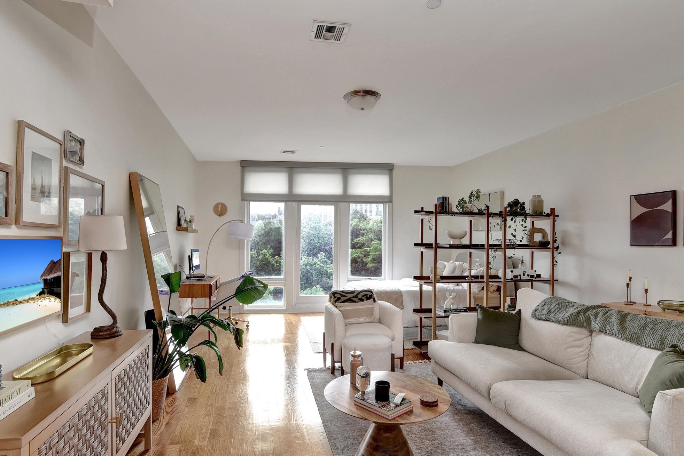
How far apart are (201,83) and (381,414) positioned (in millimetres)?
3122

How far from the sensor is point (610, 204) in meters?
4.64

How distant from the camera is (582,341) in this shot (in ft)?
9.99

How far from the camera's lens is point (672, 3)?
256cm

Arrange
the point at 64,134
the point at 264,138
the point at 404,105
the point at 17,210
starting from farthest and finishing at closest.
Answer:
the point at 264,138
the point at 404,105
the point at 64,134
the point at 17,210

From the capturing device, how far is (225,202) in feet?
24.6

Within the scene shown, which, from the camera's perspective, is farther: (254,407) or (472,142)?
(472,142)

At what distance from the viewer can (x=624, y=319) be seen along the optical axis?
281 cm

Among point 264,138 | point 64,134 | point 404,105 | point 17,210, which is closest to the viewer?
point 17,210

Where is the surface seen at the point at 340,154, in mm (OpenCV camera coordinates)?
(-26, -1209, 6950)

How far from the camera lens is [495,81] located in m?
3.76

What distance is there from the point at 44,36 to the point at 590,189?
521cm

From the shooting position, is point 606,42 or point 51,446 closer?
point 51,446

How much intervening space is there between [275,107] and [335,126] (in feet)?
3.29

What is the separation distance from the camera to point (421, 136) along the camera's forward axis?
5.74 m

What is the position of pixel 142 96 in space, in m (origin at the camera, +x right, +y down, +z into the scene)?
(-1.83, -1.20, 3.82)

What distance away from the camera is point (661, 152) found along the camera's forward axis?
13.4 feet

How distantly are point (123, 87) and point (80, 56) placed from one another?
31.5 inches

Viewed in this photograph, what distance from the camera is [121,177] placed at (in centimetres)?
330

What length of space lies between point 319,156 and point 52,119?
16.6 feet

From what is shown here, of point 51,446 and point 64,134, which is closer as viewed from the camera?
point 51,446

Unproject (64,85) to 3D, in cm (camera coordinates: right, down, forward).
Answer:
(-156, -81, 235)

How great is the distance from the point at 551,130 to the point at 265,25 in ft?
13.8
